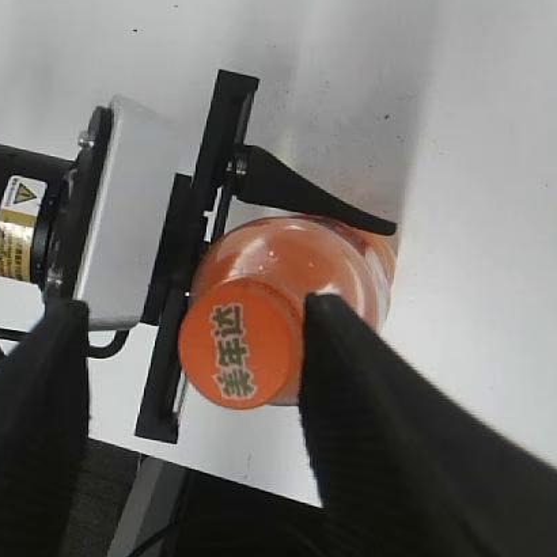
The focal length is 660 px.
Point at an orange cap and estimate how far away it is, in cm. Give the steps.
Pixel: (241, 340)
Edge pixels: (241, 279), (241, 408)
Span in the image = 408 - 279 = 129 px
Physical span ≈ 3.1 cm
Distance = focal length · physical span / span in the image = 660 · 3.1 / 129 = 15.9 cm
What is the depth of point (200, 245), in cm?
26.9
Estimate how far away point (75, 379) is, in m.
0.105
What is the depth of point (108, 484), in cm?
126.0
